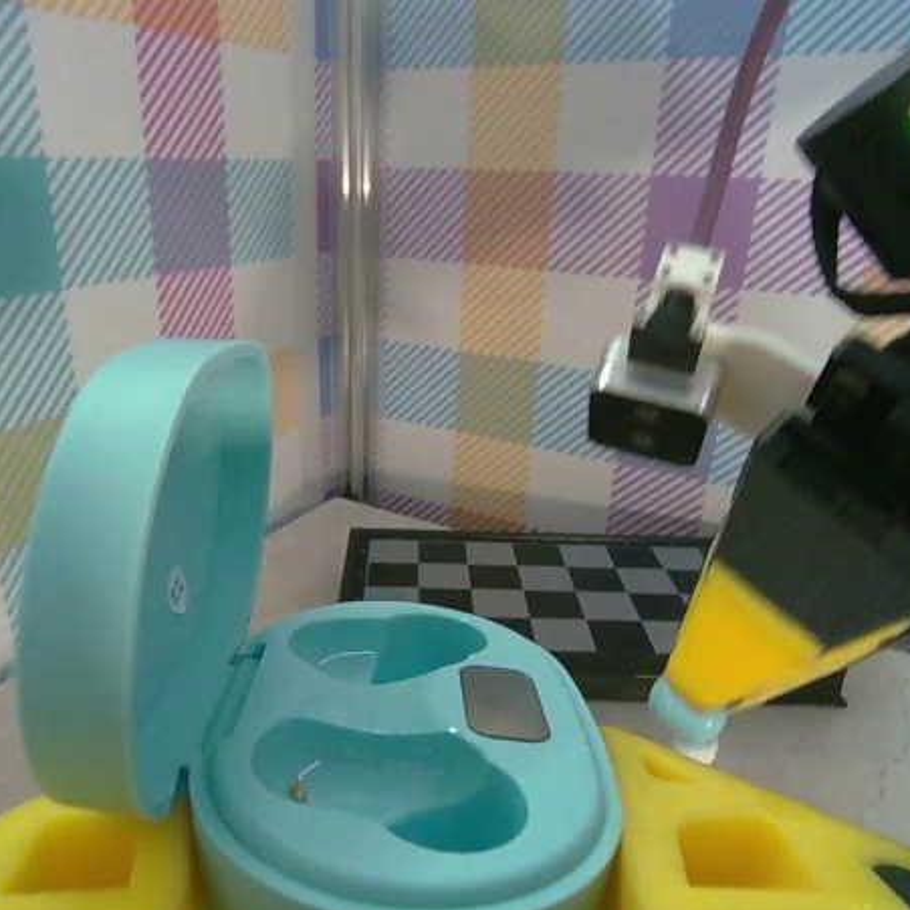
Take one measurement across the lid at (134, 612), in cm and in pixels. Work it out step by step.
Physical size ≈ 3.8 cm
Opposite edges: (106, 809), (173, 340)
Size in pixels = sqrt((173 - 106)^2 + (809 - 340)^2) = 474 px
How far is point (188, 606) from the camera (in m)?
0.086
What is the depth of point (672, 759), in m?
0.077
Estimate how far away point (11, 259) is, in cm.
52.4
